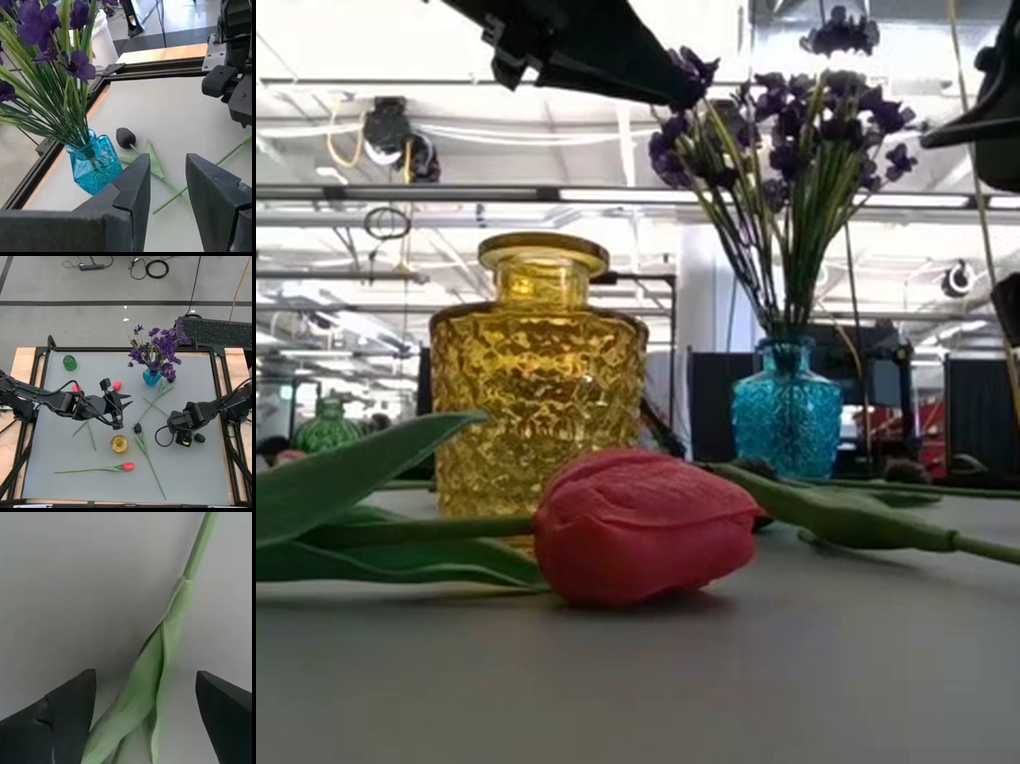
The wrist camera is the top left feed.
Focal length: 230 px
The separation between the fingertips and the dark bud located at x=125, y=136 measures 333 mm.
